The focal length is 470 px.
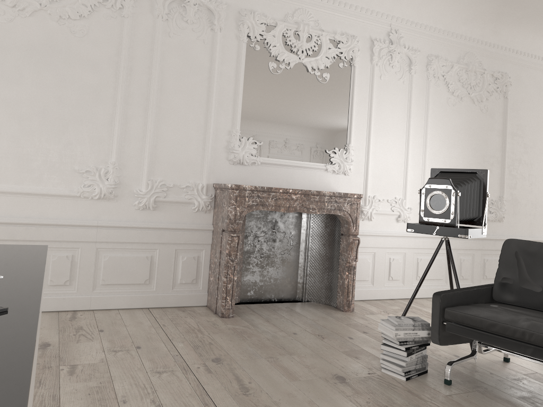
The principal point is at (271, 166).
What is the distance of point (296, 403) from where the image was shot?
267 centimetres

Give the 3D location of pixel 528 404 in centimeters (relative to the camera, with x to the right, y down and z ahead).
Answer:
(159, 147, 290)

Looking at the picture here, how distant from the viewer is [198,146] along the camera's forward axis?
15.5ft

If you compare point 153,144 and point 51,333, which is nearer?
point 51,333

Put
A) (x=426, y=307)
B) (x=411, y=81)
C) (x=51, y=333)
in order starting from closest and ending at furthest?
(x=51, y=333)
(x=426, y=307)
(x=411, y=81)

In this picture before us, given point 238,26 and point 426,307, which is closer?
point 238,26

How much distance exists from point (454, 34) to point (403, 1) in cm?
94

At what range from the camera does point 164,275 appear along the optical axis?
15.0 feet

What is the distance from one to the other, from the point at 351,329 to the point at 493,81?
4208 millimetres

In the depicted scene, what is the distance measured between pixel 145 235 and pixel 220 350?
1483 mm

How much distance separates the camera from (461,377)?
326 cm

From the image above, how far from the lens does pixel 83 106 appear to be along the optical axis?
4295 mm

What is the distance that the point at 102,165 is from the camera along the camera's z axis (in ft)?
14.3

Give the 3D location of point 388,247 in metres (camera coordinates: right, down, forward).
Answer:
(1.41, 0.98, 5.67)

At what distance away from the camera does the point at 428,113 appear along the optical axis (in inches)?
235

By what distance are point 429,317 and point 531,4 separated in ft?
13.6

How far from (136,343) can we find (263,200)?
1710mm

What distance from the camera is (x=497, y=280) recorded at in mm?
3602

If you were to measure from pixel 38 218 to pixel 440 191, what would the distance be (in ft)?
11.3

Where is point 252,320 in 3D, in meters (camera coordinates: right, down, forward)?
(-0.17, 1.42, 4.31)

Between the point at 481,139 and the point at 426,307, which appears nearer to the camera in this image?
the point at 426,307

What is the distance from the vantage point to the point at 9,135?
405 cm

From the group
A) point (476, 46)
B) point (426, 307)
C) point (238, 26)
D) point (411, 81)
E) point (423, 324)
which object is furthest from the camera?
point (476, 46)
